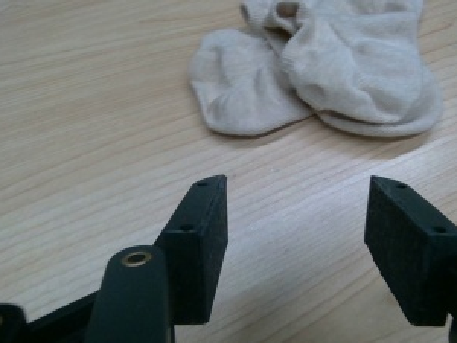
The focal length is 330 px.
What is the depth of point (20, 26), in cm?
22.4
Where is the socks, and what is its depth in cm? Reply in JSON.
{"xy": [325, 69], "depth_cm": 16.0}
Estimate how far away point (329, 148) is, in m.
0.168
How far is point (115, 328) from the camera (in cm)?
5.1
